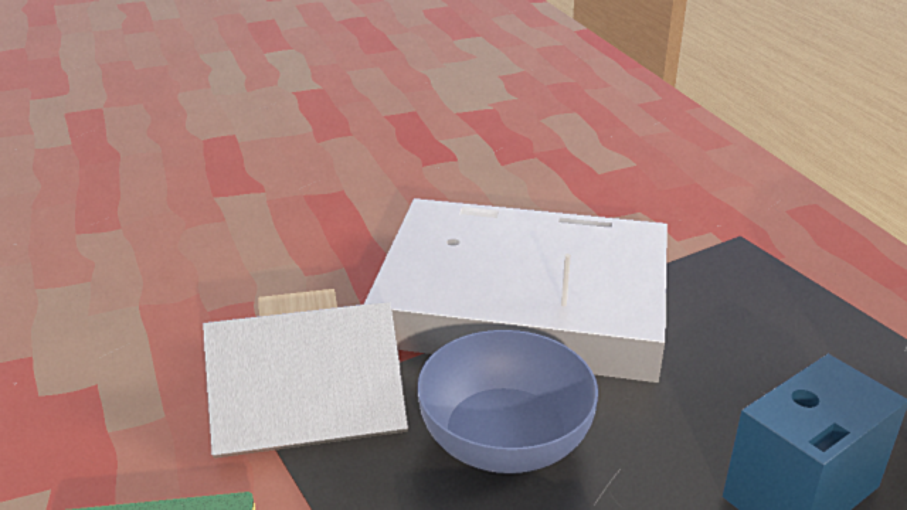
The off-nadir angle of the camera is 57°.
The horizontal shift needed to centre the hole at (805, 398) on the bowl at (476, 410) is 17.3 cm.
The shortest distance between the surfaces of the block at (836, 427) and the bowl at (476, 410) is 8.3 cm.
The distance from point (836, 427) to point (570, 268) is 24.3 cm.
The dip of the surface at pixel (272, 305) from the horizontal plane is 0°.
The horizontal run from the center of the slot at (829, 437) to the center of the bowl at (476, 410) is 18.7 cm.
